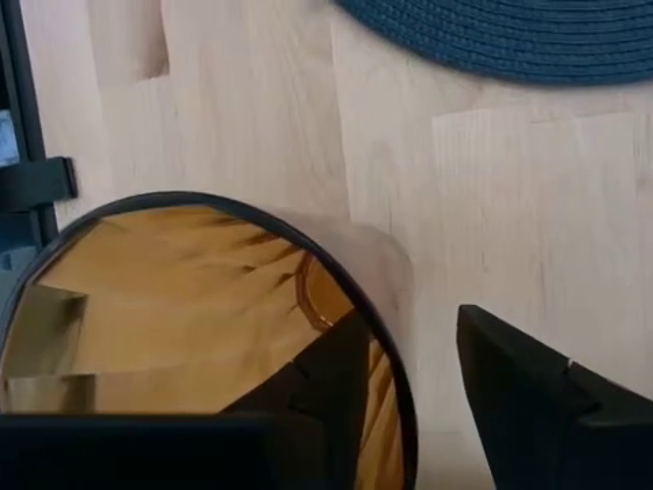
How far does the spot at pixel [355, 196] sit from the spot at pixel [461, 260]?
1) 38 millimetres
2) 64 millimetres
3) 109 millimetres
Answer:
2
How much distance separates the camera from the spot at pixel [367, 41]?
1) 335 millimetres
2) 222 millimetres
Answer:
2
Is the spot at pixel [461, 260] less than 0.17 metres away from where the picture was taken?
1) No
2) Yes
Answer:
1
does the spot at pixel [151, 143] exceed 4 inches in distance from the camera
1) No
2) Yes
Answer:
2
